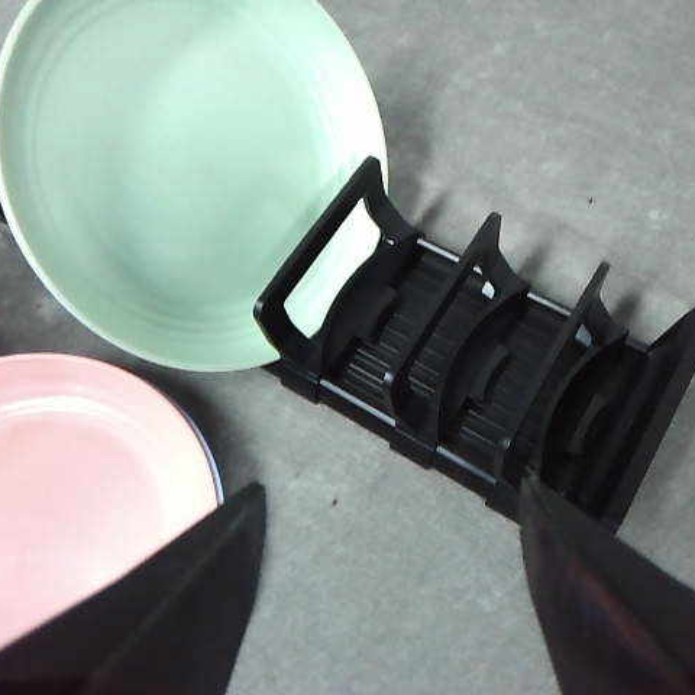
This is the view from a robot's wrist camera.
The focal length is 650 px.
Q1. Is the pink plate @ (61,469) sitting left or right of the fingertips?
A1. left

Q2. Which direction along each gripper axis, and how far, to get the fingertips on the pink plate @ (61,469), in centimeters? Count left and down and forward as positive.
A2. (17.2, 11.2, 19.2)

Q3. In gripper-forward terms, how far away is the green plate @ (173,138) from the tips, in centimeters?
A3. 23.1

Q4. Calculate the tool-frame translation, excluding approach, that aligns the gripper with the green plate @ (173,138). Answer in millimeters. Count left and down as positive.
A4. (106, -51)

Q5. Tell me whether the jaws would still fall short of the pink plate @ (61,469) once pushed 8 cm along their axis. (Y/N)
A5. Y

